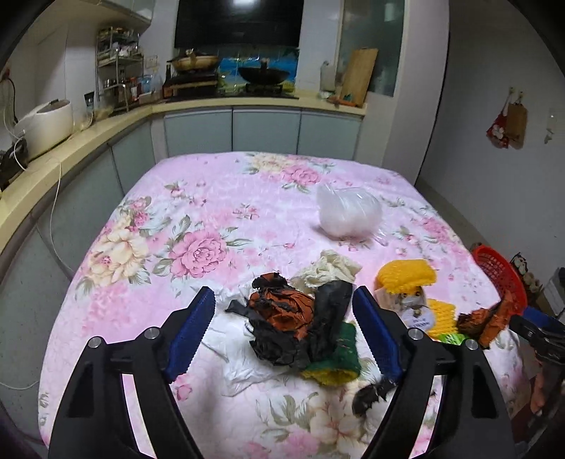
floral tablecloth pixel: 198,219
beige rag position in the image: 328,268
depth to the kitchen counter located at 247,102: 0.95 metres.
